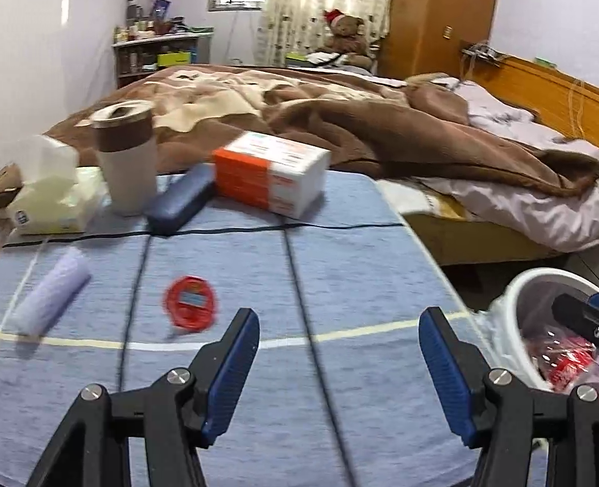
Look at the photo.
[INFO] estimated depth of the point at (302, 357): 244 mm
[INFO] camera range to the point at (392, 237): 375 mm
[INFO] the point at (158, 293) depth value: 284 mm
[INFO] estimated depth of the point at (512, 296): 292 mm
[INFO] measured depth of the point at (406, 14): 1720 mm
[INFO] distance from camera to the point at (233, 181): 398 mm
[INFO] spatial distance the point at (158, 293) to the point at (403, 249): 271 mm
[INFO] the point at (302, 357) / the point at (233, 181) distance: 245 mm
